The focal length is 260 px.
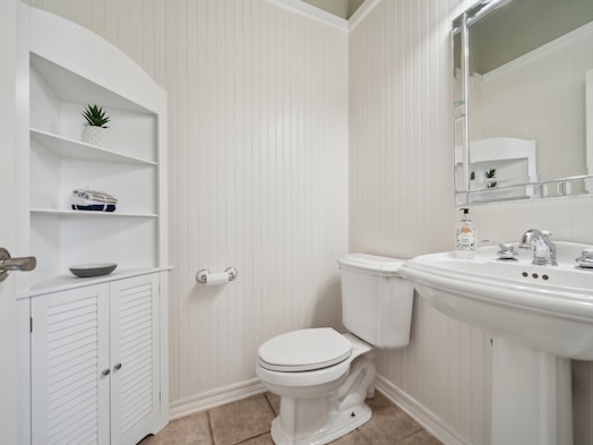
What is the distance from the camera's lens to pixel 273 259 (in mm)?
1618

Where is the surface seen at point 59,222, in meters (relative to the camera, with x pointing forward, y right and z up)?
(1.12, -0.98, 0.00)

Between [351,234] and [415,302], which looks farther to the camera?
[351,234]

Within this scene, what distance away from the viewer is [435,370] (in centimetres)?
121

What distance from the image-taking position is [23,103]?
0.85m

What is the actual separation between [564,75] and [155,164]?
5.37 ft

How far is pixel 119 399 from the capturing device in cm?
106

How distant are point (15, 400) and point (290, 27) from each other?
2.03 meters

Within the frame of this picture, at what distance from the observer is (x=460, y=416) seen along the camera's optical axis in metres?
1.10

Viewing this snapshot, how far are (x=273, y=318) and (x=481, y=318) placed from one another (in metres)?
1.20

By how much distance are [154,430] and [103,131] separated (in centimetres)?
135

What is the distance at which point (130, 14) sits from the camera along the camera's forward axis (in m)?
1.30

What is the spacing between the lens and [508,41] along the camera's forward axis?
101 cm

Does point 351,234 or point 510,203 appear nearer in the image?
point 510,203

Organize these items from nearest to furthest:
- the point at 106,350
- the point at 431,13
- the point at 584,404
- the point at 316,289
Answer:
the point at 584,404, the point at 106,350, the point at 431,13, the point at 316,289

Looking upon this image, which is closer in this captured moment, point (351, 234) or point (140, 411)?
point (140, 411)

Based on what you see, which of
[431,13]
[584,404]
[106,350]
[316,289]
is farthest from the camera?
[316,289]

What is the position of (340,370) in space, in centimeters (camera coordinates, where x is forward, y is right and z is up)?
(111, 19, -64)

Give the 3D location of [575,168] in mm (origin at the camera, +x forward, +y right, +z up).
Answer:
(810, 904, 176)

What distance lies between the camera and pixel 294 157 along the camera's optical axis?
1.68 metres

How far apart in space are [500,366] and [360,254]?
0.92 meters

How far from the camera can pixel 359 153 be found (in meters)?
1.73

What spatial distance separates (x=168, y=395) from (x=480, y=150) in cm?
184
